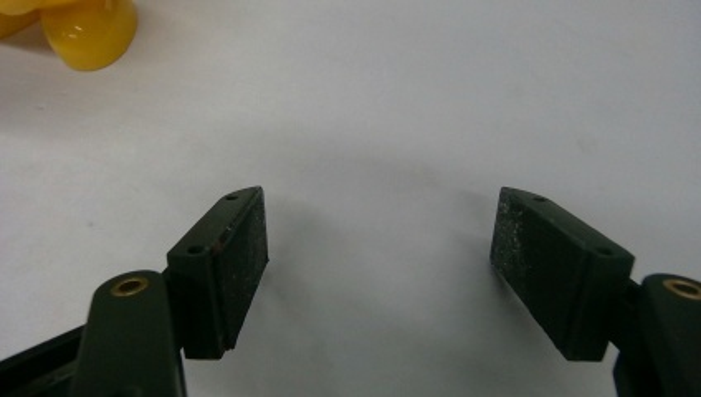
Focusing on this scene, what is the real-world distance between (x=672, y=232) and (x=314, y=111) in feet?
0.406

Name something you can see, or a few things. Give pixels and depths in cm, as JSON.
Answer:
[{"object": "bowl", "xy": [88, 27], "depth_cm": 14.0}]

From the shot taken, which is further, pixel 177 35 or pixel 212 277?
pixel 177 35

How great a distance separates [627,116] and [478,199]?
2.70 inches

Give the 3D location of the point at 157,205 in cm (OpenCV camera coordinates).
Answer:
(-6.4, 0.3, 11.9)

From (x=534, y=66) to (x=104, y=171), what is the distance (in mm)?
167

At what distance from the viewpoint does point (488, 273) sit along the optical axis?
0.106 metres

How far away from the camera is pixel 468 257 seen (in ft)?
0.357

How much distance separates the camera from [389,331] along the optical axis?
0.100 metres

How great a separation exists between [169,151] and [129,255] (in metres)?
0.039

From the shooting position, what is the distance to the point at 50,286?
0.355ft

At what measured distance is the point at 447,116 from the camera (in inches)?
5.24

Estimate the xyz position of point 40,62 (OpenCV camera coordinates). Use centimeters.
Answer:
(-13.2, -5.8, 15.2)

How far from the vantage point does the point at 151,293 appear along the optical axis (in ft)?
0.199

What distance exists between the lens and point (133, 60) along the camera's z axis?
0.496ft

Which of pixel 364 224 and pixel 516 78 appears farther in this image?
pixel 516 78

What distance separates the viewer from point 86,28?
14.0cm
